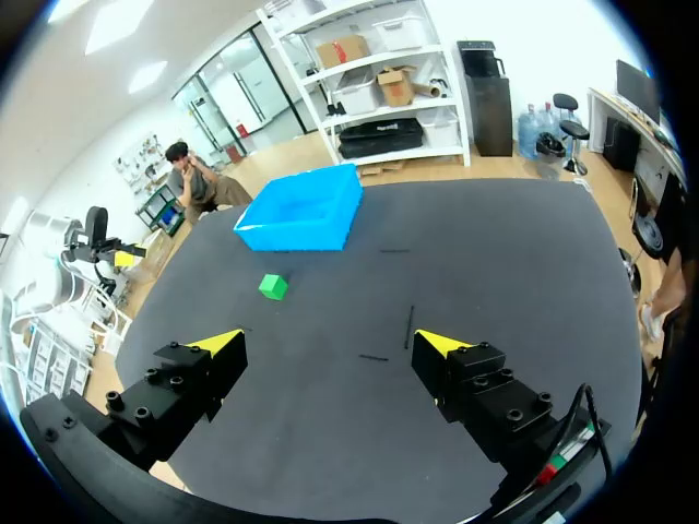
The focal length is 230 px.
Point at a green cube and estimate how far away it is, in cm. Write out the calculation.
Location: (271, 286)
Opposite edges: (261, 281), (286, 292)
Size in the image = √((286 - 261)² + (292 - 281)²) = 27 px
Actual size ≈ 4.5 cm
Distance from the camera = focal length · actual size / size in the image = 230 · 4.5 / 27 = 38.3 cm
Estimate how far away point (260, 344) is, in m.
0.323
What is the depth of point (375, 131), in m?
1.699
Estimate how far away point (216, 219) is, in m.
0.707
